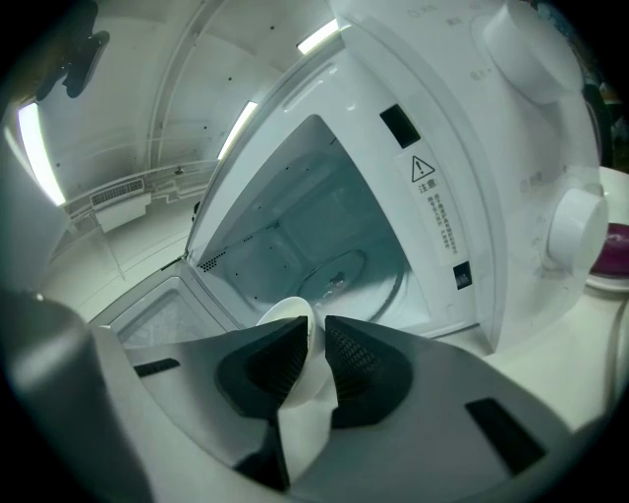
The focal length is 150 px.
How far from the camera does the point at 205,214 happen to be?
0.140 metres

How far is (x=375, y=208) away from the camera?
0.319 m

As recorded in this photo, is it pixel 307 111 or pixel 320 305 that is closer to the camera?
pixel 307 111

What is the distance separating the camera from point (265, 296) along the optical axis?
31.3cm

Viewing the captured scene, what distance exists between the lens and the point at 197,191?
95.06 inches

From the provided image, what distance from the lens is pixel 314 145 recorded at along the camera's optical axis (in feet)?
0.375

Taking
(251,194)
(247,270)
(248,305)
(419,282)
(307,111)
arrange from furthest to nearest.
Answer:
(247,270) → (248,305) → (251,194) → (419,282) → (307,111)

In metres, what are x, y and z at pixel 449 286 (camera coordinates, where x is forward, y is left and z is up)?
(0.082, -0.094, -0.029)

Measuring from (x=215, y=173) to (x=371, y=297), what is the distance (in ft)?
0.691

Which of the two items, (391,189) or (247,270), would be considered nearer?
(391,189)

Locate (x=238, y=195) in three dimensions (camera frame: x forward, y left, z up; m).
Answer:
(0.112, 0.066, 0.043)

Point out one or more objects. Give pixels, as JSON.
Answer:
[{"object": "bowl", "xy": [316, 369]}, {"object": "round knob", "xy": [575, 227]}, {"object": "glass turntable", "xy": [349, 279]}]

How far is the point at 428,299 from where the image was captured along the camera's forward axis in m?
0.093

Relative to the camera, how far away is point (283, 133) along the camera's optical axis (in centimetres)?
7.9

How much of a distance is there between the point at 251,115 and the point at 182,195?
3.419 m

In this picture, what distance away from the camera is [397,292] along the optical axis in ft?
0.484

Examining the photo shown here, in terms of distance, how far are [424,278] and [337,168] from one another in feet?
0.874

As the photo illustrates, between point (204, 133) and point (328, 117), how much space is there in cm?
363.6
